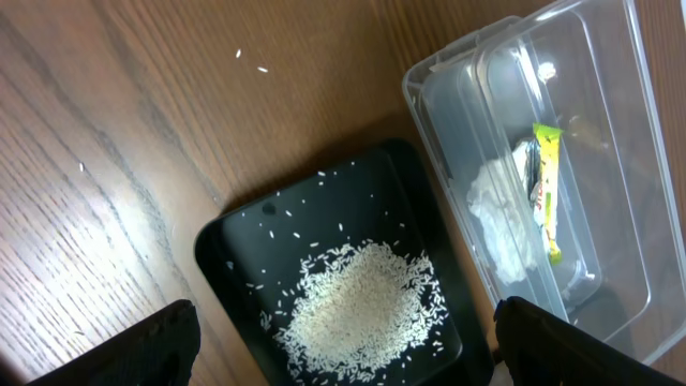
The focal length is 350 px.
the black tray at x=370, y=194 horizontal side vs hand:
right
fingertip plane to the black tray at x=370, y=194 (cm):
21.6
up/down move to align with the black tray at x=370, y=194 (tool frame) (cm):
down by 6.9
